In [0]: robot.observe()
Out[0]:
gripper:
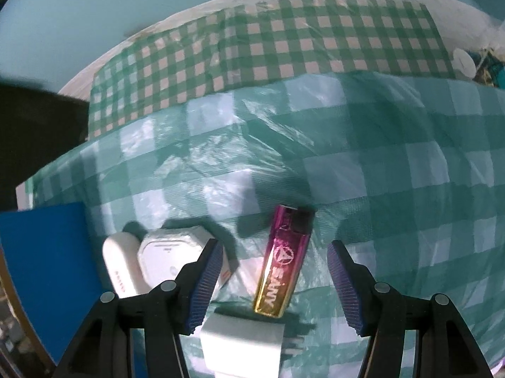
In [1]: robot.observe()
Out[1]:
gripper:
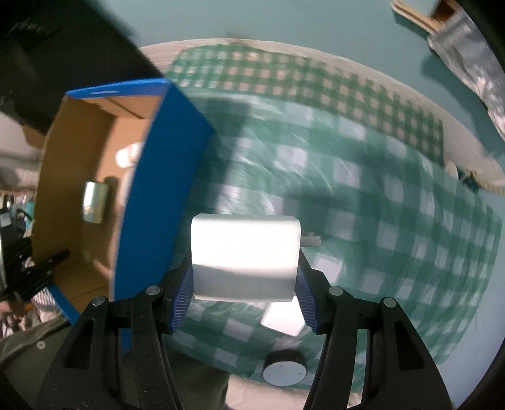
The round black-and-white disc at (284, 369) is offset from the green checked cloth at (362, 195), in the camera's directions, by 8.7 centimeters left, 21.6 centimeters down and 2.1 centimeters back.
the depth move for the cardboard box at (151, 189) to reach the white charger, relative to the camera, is closer
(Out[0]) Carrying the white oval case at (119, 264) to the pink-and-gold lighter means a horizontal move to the right in the frame.
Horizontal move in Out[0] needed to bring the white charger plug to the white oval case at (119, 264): left.
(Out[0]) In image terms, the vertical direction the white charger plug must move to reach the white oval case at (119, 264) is up.
